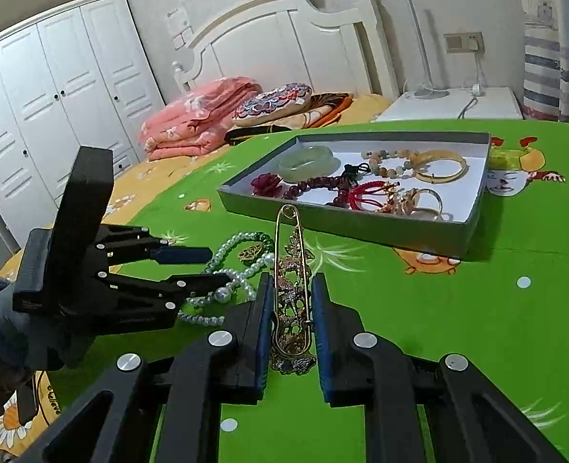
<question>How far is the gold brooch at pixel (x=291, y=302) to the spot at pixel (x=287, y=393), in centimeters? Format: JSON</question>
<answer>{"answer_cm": 8.9}</answer>
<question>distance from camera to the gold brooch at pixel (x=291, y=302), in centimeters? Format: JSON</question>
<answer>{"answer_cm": 10.6}</answer>
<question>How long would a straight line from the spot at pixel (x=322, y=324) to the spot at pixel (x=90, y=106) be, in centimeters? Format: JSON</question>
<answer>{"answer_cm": 251.1}</answer>
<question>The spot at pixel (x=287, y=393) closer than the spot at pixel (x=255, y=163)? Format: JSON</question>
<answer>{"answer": true}</answer>
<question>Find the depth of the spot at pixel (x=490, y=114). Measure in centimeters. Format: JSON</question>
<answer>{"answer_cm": 71.3}</answer>
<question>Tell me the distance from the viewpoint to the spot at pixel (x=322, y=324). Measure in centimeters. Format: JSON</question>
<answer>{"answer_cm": 8.6}</answer>
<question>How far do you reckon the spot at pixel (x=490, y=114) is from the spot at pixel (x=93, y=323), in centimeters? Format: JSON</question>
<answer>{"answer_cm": 104.2}</answer>
